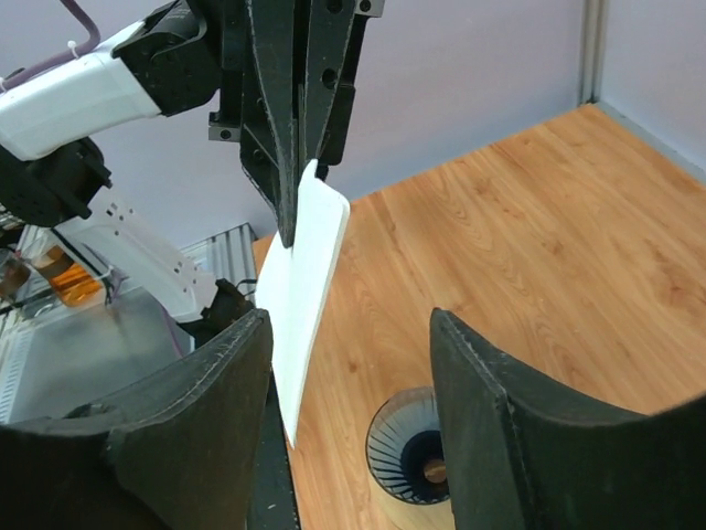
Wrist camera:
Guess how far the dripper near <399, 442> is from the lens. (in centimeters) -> Roughly 43.0 cm.
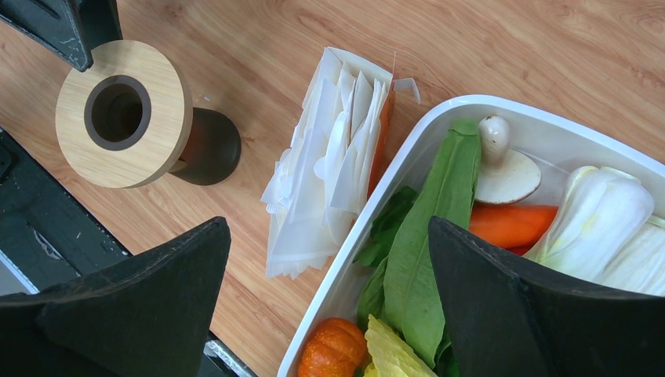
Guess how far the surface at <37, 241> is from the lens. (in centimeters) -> Roughly 43.7 cm.
